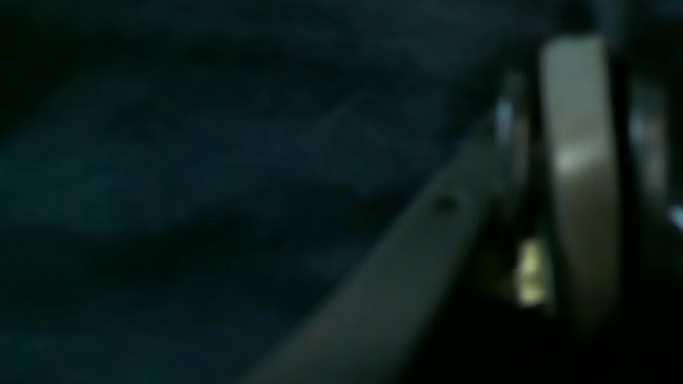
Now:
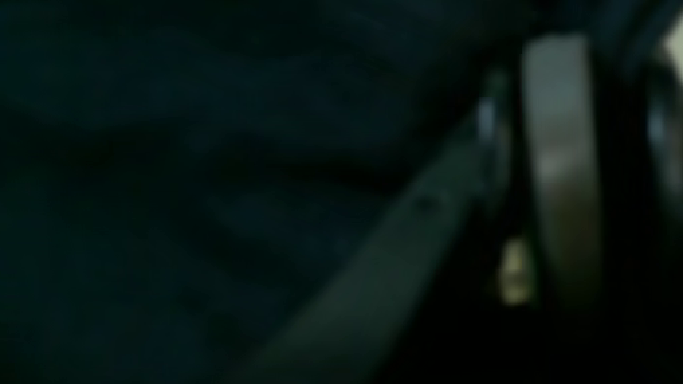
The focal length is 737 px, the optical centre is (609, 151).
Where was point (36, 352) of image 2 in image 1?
out of view
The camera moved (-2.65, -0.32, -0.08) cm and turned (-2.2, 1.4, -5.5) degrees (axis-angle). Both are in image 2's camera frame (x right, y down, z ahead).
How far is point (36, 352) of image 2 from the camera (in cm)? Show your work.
Match in image 1: out of view, so can't triangulate
Depth by eye ≈ 13.8 cm
